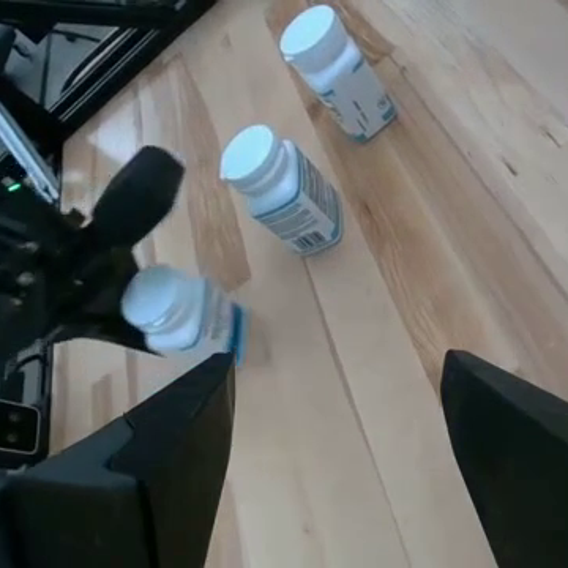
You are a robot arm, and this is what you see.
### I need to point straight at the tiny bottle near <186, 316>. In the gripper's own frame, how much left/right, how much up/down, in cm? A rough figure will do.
left 7; down 6

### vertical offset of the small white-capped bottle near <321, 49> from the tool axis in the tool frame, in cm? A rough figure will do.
up 8

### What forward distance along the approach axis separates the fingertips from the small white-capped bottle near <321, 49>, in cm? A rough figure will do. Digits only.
25

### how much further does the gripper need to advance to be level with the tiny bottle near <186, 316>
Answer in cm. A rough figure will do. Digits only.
18

